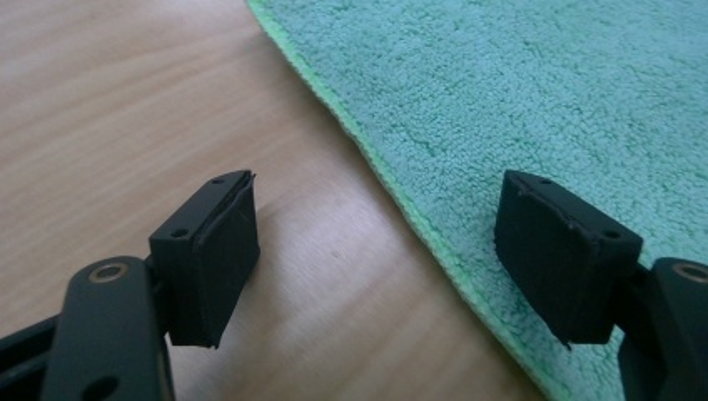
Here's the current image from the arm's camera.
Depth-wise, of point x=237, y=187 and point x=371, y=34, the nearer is point x=237, y=187.
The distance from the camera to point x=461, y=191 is 100mm.
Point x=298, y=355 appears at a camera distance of 96mm.
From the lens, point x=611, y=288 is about 64mm away.
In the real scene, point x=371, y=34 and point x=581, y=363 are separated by 117mm, point to point.
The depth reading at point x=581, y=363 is 81mm.
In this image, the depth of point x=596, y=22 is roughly 141mm.
